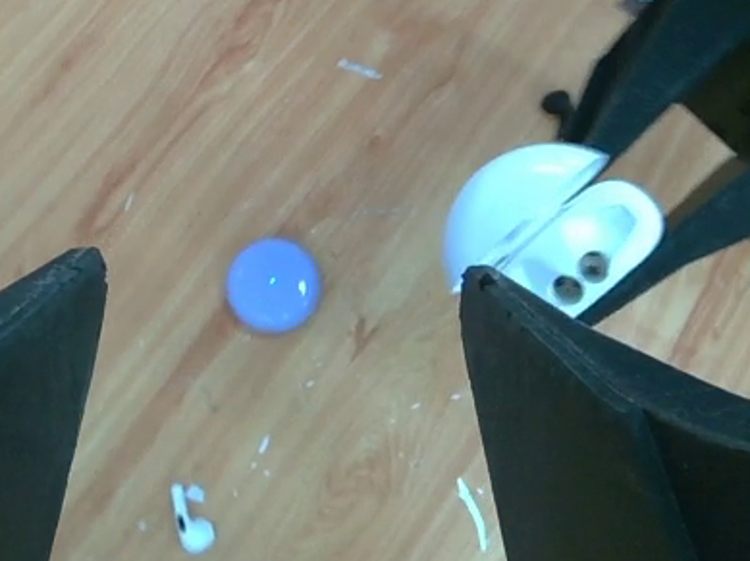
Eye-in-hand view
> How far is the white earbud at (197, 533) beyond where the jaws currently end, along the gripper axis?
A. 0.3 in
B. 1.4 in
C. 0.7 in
C
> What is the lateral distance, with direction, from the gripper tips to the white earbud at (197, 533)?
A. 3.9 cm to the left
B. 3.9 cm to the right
A
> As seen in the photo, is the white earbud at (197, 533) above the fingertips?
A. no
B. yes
A
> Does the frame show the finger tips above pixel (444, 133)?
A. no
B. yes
A
